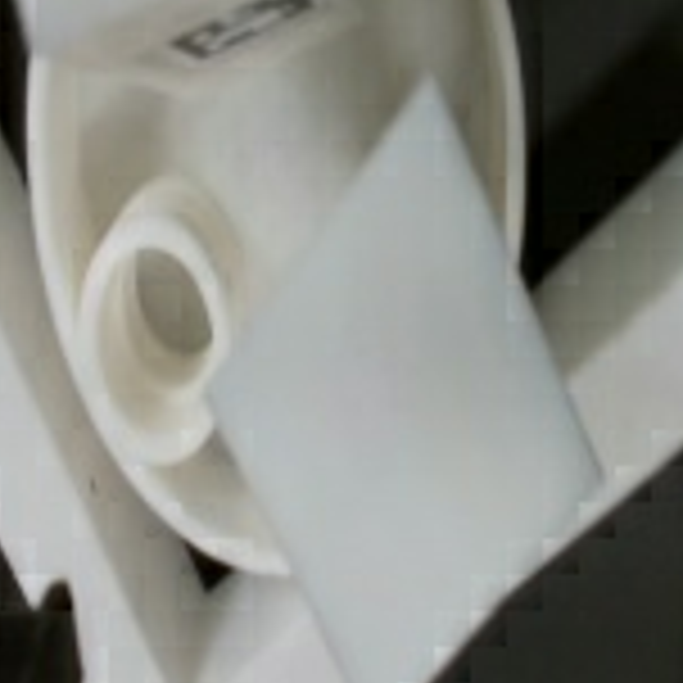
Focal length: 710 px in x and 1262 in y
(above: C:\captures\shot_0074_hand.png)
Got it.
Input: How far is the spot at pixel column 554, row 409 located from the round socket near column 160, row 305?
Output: ~117 mm
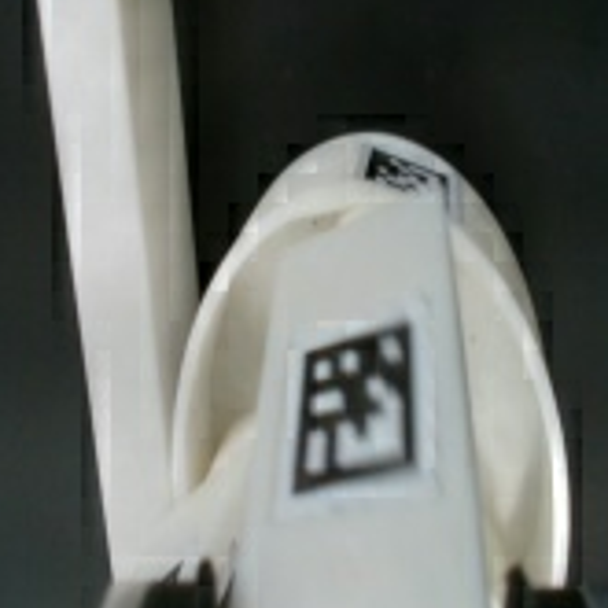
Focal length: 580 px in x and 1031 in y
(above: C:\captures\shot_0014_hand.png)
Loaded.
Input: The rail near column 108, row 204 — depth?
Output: ~143 mm
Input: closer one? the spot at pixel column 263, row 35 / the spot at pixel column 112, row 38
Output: the spot at pixel column 112, row 38
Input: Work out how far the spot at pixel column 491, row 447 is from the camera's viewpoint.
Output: ~157 mm
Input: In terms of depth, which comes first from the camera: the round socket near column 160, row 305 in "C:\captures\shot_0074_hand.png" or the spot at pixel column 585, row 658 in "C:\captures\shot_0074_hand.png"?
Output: the round socket near column 160, row 305 in "C:\captures\shot_0074_hand.png"
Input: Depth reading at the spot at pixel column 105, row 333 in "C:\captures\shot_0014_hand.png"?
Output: ~150 mm
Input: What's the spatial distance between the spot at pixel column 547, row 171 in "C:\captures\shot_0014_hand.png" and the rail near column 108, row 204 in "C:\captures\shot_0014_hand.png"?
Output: ~112 mm
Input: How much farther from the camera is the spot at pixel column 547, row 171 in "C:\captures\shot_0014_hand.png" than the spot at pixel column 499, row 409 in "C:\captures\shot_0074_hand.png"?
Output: 65 mm
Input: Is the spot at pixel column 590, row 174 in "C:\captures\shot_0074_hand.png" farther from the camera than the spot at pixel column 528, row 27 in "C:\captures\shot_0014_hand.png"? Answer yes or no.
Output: yes
